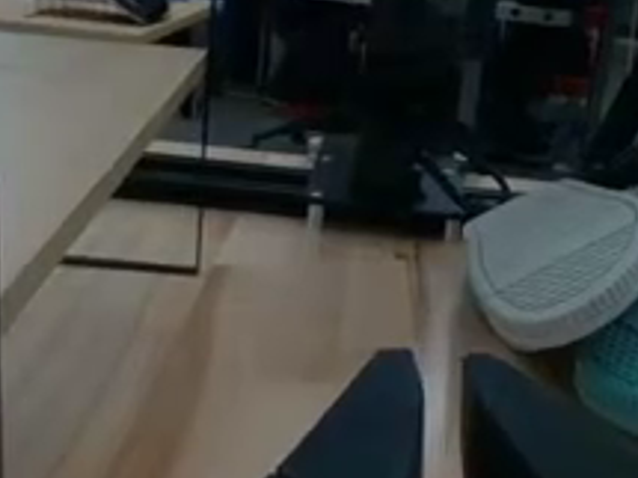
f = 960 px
Prompt: Checking: how far is point column 28, row 206 from my camera right now?
A: 0.573 m
B: 0.309 m
Response: B

Prompt: Checking: how far is point column 247, row 434 from my camera right now?
A: 0.071 m
B: 0.251 m
C: 0.471 m
D: 0.134 m
Response: C

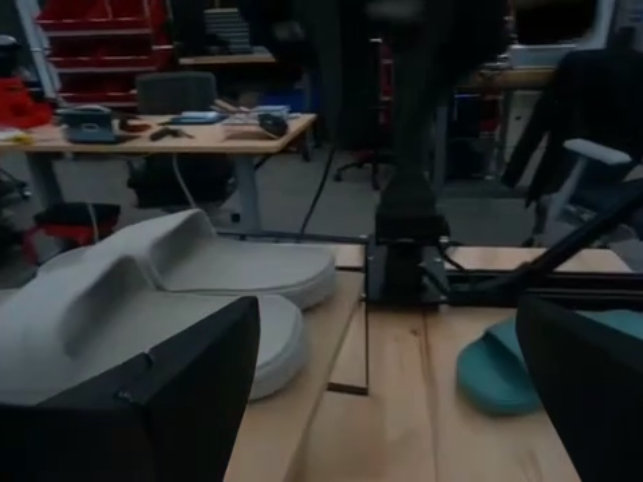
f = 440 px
Prompt: Checking: how far is point column 572, row 71 from my camera right now?
A: 3.043 m
B: 1.790 m
Response: B

Prompt: Checking: how far is point column 351, row 174 from my camera right now?
A: 3.967 m
B: 2.439 m
Response: A

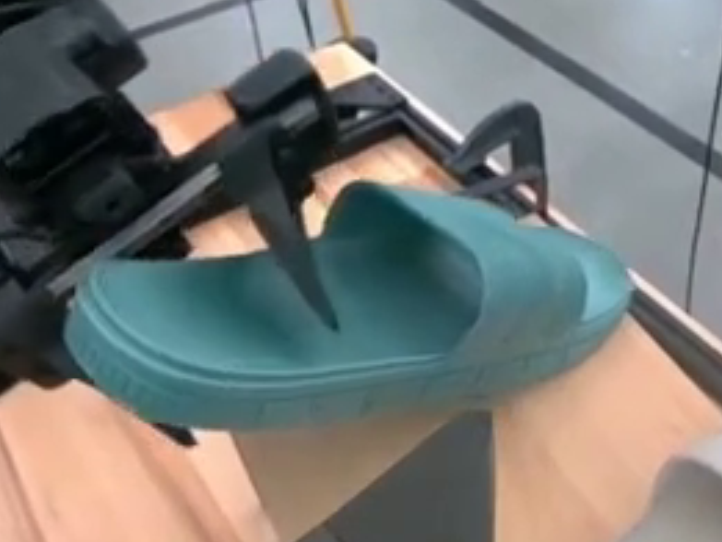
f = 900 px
Prompt: Checking: how far is point column 297, row 34 from my camera right now?
A: 0.719 m
B: 0.372 m
C: 2.694 m
D: 1.392 m
Response: C

Prompt: Checking: how far is point column 372, row 222 from my camera right now?
A: 1.532 m
B: 0.793 m
C: 0.213 m
D: 0.411 m
Response: D

